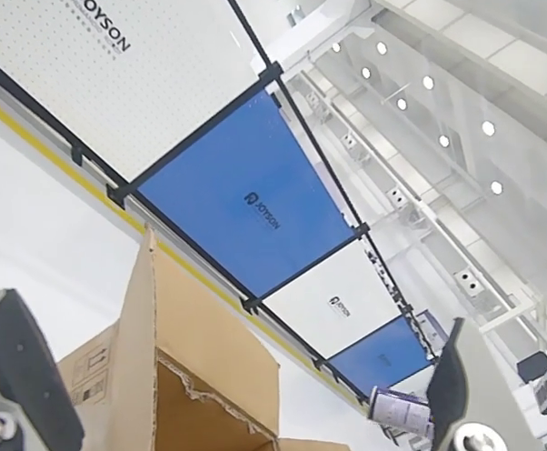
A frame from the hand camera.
Could you figure out which of the spot at 186,76 and the spot at 513,178 is farther away? -> The spot at 513,178.
Could you figure out which of the spot at 158,198 and the spot at 37,157 is farther away? -> The spot at 158,198.
Could you figure out which of the spot at 370,95 and the spot at 236,13 is farther away? -> The spot at 370,95.
Please give distance of the spot at 158,198 from the spot at 37,157. Answer in metres. Round it. -> 0.8 m.
Estimate how far from the lens the spot at 304,329 is. Answer in metres. Round it. -> 3.9 m.
